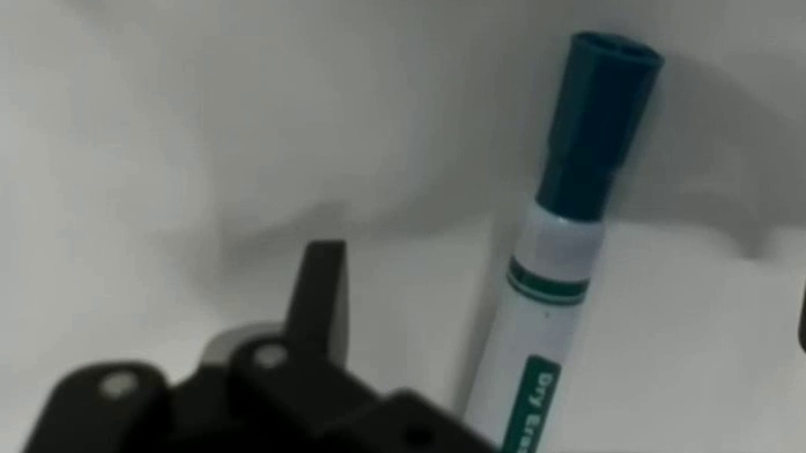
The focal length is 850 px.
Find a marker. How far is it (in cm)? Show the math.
Location: (551, 266)
Endpoints: (518, 234), (597, 259)
Apparent size = √((597 − 518)² + (259 − 234)²) = 83 px
Physical size ≈ 1.7 cm
Distance = focal length × physical size ÷ apparent size = 850 × 1.7 ÷ 83 = 17.4 cm
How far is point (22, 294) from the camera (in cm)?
20.2
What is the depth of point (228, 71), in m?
0.177
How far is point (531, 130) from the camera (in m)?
0.176
